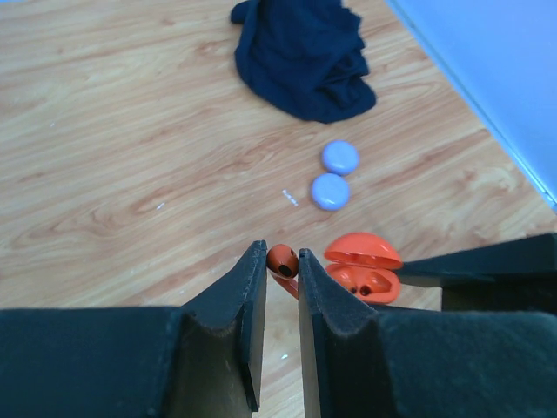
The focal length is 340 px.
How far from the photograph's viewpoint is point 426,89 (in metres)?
0.57

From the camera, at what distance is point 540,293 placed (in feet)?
0.60

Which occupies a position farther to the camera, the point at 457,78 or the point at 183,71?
the point at 457,78

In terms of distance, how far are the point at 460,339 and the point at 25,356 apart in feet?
0.13

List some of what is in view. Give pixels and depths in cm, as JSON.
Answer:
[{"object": "orange-red earbud", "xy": [279, 260], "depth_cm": 14.1}, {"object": "crumpled dark blue cloth", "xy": [301, 52], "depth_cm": 43.3}]

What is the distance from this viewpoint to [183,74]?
18.43 inches

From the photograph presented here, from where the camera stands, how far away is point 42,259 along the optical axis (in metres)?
0.34

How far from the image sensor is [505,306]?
201mm

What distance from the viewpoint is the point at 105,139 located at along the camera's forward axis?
40.7 centimetres

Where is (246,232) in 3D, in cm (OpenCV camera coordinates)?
(-4.4, 2.5, 40.4)

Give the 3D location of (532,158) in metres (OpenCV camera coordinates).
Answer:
(0.455, -0.097, 0.615)

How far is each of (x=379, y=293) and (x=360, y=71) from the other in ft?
1.29

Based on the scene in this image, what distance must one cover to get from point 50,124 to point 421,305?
19.63 inches

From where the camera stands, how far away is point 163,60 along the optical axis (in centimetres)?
46.9

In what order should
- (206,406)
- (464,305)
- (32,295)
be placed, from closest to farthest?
(206,406) < (464,305) < (32,295)

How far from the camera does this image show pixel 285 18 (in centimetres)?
42.7

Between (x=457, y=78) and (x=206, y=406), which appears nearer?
(x=206, y=406)

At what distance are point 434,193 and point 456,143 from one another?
0.11m
